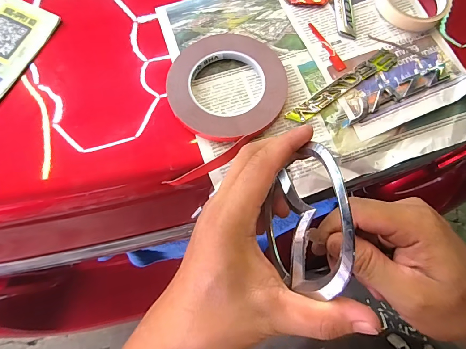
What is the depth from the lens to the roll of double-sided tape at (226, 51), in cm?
34.3
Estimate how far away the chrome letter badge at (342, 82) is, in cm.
35.3
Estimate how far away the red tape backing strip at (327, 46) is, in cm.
37.5
